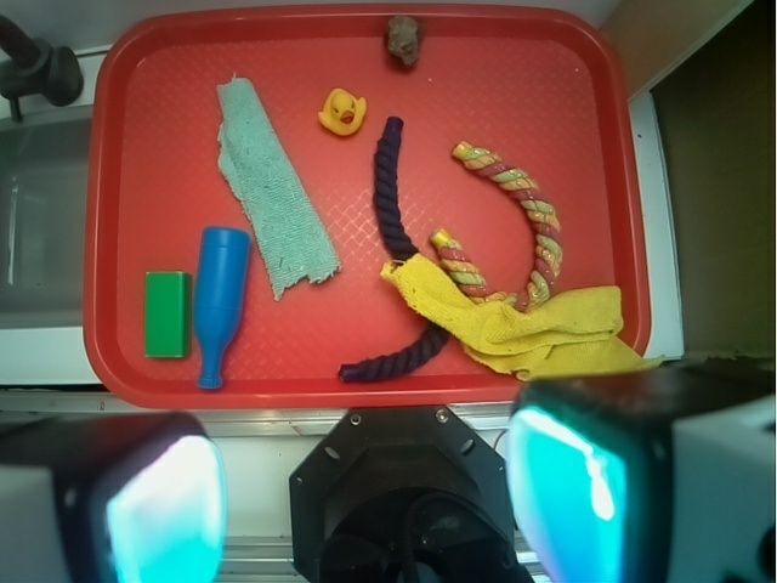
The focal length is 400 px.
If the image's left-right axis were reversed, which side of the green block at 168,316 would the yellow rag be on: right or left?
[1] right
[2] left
[2]
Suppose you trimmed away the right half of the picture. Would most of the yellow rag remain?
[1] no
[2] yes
[1]
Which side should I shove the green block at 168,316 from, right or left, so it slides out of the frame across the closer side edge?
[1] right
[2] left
[1]
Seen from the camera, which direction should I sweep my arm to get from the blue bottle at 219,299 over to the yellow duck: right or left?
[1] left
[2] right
[2]
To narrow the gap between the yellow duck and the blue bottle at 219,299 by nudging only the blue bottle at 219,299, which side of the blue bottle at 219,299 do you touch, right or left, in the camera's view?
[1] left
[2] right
[1]
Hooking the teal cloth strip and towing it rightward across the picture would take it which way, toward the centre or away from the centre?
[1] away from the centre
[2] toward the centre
[2]
